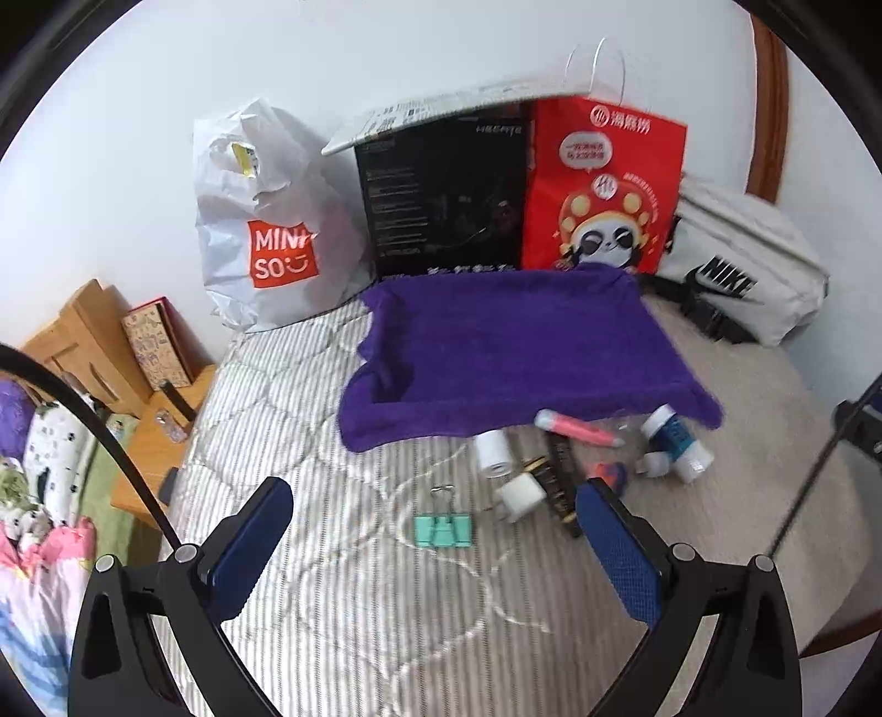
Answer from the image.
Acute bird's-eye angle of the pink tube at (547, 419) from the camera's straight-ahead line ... 69 deg
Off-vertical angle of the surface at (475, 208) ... 0 deg
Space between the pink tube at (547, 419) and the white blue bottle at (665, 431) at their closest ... 24 millimeters
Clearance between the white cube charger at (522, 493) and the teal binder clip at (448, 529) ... 24 millimeters
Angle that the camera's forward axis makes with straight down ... 45 deg
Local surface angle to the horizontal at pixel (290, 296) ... 73 deg
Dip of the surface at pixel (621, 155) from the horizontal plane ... 88 deg
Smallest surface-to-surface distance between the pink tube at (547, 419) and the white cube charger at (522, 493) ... 51 millimeters
